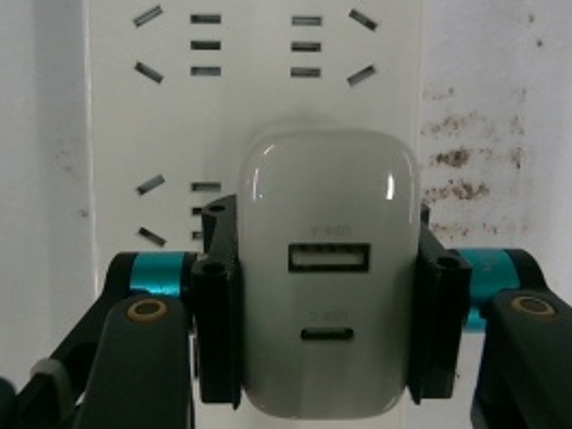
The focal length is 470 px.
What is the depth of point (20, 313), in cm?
15.5
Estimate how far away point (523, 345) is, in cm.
6.3
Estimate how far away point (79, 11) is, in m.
0.14
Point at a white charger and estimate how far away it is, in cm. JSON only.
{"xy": [328, 198], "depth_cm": 8.1}
